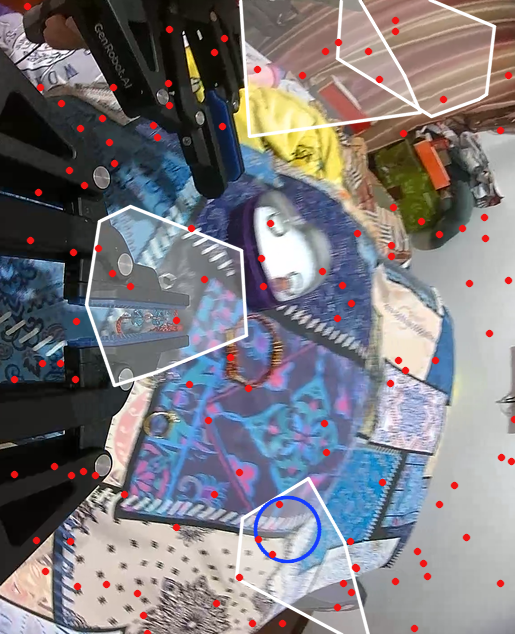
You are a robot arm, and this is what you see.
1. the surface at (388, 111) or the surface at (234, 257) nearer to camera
The surface at (234, 257).
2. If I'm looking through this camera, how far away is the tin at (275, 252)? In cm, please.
About 22.8cm.
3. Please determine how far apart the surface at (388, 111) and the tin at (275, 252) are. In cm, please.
About 180.0cm.
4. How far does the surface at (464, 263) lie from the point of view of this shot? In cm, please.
About 125.6cm.
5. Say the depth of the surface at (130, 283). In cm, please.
About 8.0cm.
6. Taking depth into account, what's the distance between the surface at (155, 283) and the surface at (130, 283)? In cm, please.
About 1.3cm.
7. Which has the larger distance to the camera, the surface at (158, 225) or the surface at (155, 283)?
The surface at (158, 225).
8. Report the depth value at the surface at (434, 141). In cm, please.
About 113.0cm.
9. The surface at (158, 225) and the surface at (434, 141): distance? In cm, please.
About 174.4cm.
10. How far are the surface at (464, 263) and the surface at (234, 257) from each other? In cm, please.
About 162.0cm.
